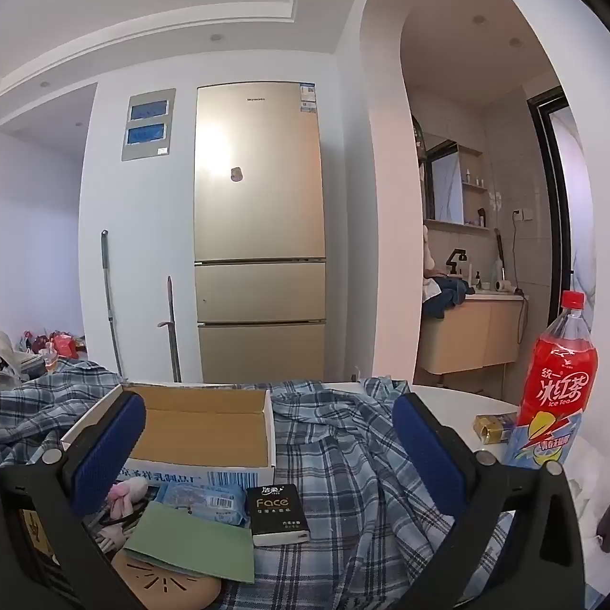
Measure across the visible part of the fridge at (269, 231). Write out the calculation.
Actual size ≈ 50.8 cm
Edge pixels: (194, 234), (324, 229)
Apparent size = √((324 - 194)² + (234 - 229)²) = 130 px
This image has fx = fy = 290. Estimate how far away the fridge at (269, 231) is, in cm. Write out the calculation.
Distance = focal length · actual size / apparent size = 290 · 50.8 / 130 = 113.3 cm
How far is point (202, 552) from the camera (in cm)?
15.8
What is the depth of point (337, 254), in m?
1.632
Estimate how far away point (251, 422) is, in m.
0.397
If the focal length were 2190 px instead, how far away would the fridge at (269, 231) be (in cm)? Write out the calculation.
Distance = focal length · actual size / apparent size = 2190 · 50.8 / 130 = 855.8 cm
